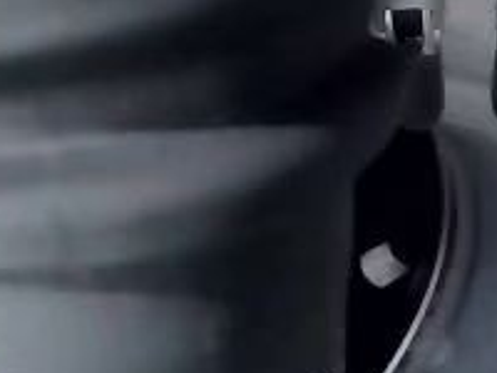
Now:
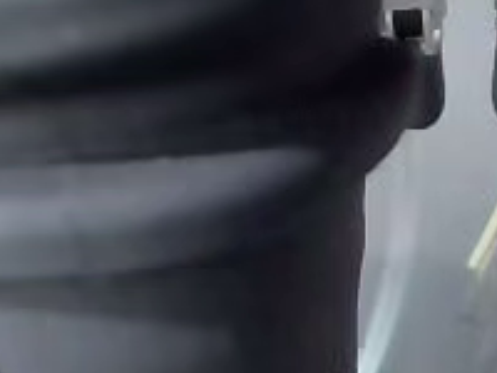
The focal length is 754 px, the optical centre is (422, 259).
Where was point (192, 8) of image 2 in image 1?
on the gripper
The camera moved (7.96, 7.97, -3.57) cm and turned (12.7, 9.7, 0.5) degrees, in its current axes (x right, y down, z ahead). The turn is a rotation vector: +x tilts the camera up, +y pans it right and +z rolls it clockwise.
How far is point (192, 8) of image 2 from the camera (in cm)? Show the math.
In image 1: it moves with the camera, so can't triangulate
Estimated depth ≈ 4.4 cm
